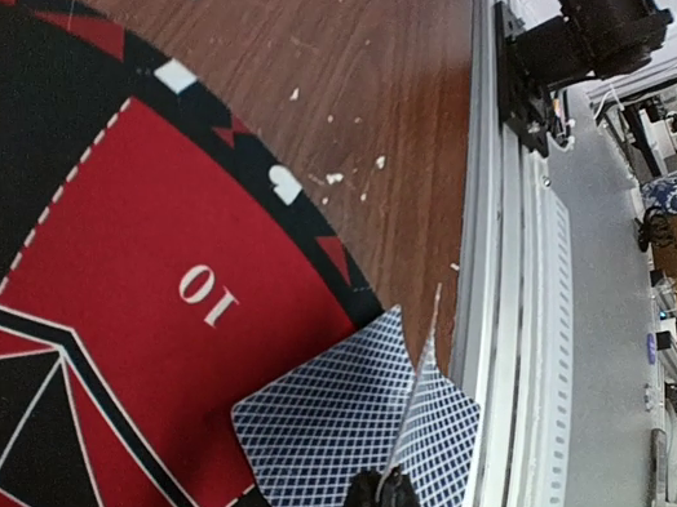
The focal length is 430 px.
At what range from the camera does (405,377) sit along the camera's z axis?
17.1 centimetres

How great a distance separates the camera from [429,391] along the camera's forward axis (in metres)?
0.171

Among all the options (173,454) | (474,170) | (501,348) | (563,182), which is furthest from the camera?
(563,182)

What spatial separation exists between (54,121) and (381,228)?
0.456 ft

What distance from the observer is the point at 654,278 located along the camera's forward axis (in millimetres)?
586

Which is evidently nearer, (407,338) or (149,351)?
(149,351)

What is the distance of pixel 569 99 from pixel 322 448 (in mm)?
530

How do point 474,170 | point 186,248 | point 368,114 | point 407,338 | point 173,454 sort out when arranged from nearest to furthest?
1. point 173,454
2. point 186,248
3. point 407,338
4. point 368,114
5. point 474,170

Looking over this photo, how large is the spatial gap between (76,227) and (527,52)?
1.234 ft

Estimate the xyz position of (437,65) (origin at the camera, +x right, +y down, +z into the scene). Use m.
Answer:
(0.065, -0.129, 0.272)

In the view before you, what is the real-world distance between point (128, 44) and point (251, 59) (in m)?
0.054

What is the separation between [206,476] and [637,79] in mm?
718

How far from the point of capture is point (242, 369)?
0.133 meters

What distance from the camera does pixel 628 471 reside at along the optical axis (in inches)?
13.94

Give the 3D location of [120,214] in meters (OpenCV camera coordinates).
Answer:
(-0.066, -0.012, 0.120)

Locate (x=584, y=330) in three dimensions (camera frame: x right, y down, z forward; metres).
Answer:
(0.209, 0.065, 0.325)

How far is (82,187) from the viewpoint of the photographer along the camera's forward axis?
0.372 feet

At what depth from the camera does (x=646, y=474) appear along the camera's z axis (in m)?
0.404

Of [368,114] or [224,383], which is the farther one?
[368,114]

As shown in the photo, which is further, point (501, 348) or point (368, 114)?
point (501, 348)

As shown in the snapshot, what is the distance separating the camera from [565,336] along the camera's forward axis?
29.4 cm

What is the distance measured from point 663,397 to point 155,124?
29.20 inches

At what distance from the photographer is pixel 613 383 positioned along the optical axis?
0.355 metres
